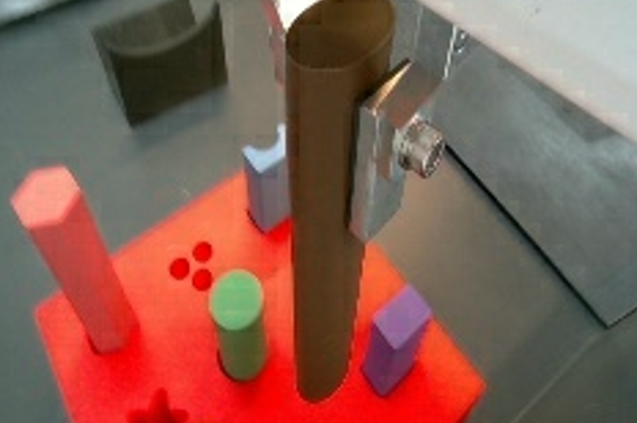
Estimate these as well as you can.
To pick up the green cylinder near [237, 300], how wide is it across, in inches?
1.0 in
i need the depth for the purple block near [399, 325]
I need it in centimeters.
25.3 cm
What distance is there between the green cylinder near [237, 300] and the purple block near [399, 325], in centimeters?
9.7 cm
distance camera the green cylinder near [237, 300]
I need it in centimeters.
25.7 cm
